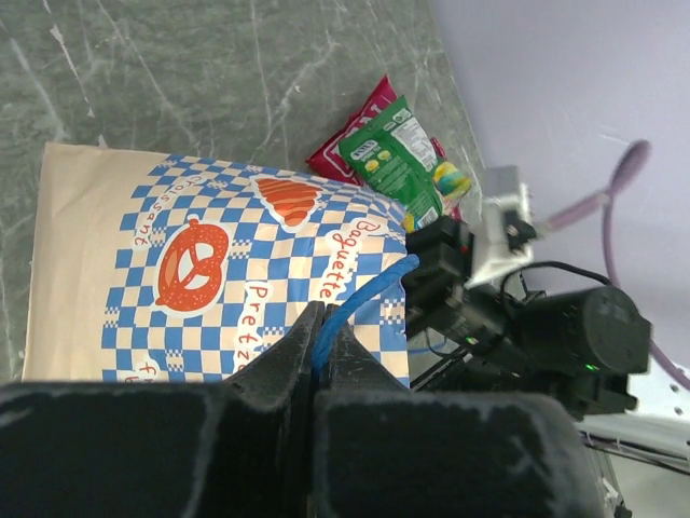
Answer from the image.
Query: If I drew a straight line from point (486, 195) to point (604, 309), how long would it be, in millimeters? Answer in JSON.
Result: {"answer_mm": 109}
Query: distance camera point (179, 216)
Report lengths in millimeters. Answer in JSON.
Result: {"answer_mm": 225}
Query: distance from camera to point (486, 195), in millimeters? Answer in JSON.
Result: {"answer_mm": 277}
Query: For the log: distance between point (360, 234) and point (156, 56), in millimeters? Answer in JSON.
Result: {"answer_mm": 424}
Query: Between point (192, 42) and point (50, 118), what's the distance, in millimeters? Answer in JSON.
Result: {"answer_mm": 186}
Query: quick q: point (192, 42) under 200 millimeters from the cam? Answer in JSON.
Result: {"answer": false}
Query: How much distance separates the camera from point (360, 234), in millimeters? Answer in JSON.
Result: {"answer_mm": 194}
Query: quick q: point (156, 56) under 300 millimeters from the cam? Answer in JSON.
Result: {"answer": false}
